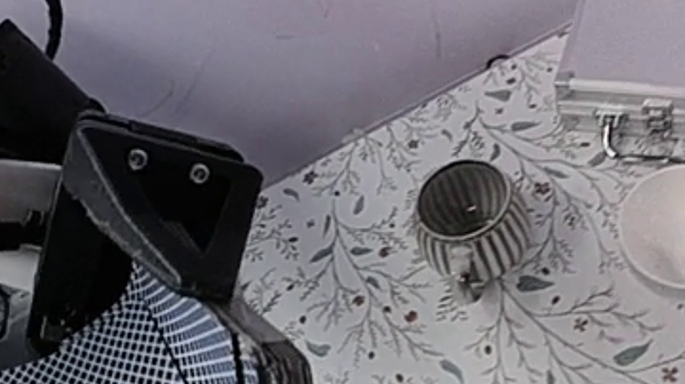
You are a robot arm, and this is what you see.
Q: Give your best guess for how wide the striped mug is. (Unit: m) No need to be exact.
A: 0.09 m
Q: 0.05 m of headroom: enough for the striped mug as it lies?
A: No
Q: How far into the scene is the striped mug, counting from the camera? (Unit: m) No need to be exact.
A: 0.56 m
